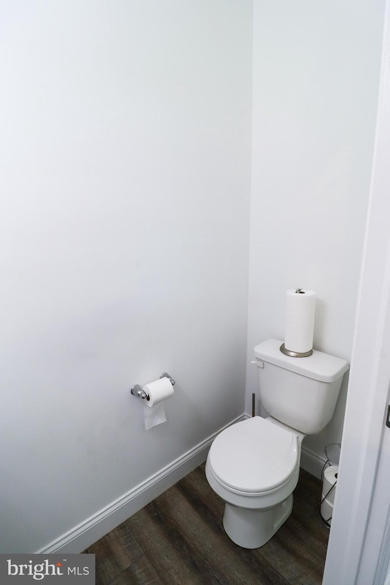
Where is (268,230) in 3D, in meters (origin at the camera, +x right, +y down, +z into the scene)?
(0.41, -0.34, 1.59)

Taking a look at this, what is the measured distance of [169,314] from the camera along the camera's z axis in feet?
4.58

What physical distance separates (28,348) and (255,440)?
104 centimetres

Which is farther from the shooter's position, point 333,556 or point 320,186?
point 320,186

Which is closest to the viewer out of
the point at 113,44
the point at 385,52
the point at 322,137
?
the point at 385,52

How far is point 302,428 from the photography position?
4.60ft

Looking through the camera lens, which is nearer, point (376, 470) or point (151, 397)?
point (376, 470)

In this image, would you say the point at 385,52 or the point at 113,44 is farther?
the point at 113,44

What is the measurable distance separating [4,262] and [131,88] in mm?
804

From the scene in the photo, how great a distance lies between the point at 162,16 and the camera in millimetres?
1135

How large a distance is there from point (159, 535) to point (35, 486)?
635mm

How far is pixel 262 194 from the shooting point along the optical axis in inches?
62.1

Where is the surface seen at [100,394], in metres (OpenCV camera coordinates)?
(-0.40, 0.44, 1.23)

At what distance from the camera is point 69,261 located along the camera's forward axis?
41.7 inches

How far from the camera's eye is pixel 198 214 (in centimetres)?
142

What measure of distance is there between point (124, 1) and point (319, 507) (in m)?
2.35

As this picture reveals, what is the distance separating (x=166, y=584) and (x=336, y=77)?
2.20 m

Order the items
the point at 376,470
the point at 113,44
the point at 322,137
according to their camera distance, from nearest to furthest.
1. the point at 376,470
2. the point at 113,44
3. the point at 322,137

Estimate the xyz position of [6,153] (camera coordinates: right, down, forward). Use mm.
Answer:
(-582, -428, 886)

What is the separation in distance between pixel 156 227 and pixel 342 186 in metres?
0.84

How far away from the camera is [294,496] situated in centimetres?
152

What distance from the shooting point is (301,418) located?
1.38 metres

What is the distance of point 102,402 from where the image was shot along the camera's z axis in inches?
48.8
